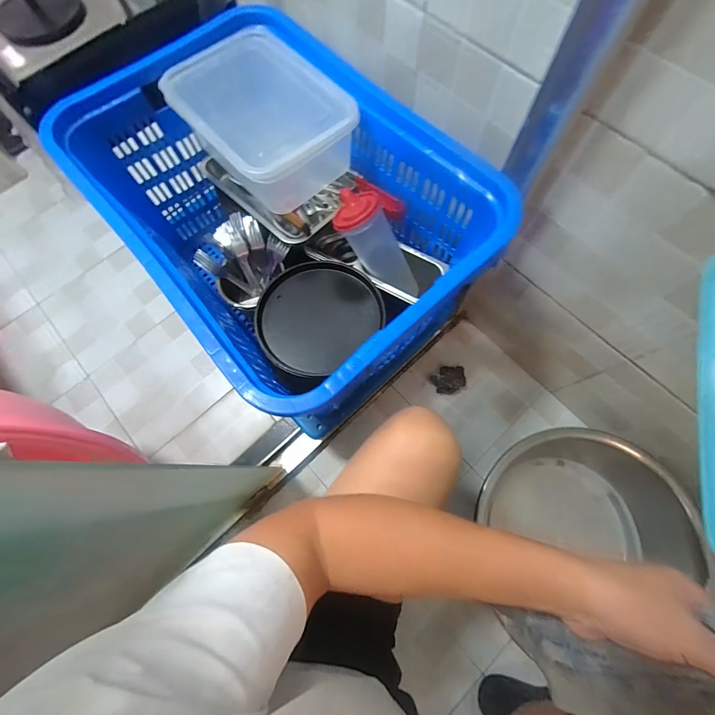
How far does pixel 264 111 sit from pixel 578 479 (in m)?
1.01

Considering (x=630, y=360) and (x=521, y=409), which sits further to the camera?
(x=521, y=409)

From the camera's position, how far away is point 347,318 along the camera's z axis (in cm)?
64.0

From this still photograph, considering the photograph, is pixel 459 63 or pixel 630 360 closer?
pixel 459 63

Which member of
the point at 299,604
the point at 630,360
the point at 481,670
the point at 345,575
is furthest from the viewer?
the point at 481,670

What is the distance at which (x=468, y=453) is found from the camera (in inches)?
33.39

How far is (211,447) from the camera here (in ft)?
2.83

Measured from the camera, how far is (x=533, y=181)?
527mm

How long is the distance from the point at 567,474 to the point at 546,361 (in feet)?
0.89

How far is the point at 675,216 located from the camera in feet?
1.43

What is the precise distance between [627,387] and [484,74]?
620 millimetres

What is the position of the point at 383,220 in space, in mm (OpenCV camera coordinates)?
(45, -239, 593)

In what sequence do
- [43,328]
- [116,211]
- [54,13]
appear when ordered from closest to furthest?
[116,211] < [43,328] < [54,13]

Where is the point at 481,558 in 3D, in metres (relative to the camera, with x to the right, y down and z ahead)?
(0.112, 0.181, 0.305)

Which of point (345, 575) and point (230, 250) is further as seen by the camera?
point (230, 250)

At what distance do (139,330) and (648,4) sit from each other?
3.807 feet

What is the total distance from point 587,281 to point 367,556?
59.0 centimetres

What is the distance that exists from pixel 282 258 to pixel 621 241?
0.59 metres

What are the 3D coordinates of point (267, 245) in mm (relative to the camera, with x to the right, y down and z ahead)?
(-185, -230, 696)

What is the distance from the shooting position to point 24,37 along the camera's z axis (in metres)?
1.42

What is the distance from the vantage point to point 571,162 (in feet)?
1.58

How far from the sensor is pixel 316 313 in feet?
2.12

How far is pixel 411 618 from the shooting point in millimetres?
730
